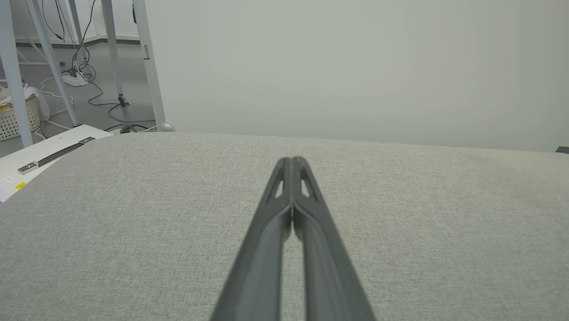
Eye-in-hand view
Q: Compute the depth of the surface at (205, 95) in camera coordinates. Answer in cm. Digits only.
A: 61.1
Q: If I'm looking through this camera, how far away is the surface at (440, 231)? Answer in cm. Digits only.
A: 26.8
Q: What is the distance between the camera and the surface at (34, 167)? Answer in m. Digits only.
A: 0.566
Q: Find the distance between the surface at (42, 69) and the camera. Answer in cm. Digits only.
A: 155.1
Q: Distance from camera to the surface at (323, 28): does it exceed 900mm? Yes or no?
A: No
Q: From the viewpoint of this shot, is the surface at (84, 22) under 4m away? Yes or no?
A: Yes
